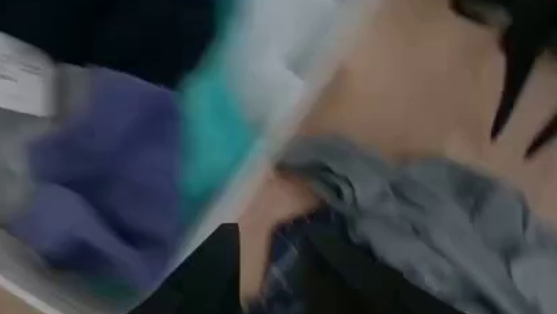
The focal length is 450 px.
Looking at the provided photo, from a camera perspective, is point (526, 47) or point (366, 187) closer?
point (526, 47)

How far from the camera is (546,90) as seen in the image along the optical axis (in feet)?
1.896

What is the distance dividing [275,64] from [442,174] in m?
0.297

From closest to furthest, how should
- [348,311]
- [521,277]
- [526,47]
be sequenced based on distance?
[348,311] < [526,47] < [521,277]

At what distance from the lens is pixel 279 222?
0.428m

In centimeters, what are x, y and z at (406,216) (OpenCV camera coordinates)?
(11.3, 5.4, 41.3)

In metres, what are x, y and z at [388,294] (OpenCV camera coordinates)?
(0.017, 0.022, 0.071)

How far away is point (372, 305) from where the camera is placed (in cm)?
6.7

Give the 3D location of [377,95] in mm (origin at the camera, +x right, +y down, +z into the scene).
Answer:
(105, -66, 498)

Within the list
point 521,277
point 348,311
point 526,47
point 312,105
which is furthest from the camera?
point 312,105

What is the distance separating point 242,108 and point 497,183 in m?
0.321

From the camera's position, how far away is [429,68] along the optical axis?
1.735 feet

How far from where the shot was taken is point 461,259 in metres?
0.389

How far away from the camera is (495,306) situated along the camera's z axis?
381 millimetres

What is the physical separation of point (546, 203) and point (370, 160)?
0.792 feet

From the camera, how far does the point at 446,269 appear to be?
1.270 ft

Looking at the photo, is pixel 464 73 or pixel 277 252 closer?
pixel 277 252

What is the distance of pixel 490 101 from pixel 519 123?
4.4cm

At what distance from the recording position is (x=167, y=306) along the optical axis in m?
0.064

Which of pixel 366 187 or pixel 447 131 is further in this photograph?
pixel 447 131

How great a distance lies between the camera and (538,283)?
383mm

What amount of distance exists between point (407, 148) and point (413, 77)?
83mm

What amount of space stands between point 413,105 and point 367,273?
45.6 cm
